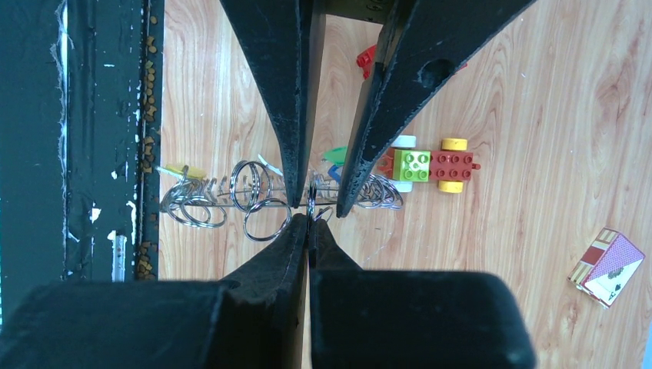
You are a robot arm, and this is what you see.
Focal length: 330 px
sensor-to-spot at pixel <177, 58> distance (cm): 32.3
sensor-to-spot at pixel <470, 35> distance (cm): 6.7
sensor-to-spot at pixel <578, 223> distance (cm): 45.1
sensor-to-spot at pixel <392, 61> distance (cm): 7.6
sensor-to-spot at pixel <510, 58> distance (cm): 39.5
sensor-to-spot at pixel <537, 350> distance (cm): 46.8
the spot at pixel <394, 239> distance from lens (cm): 39.8
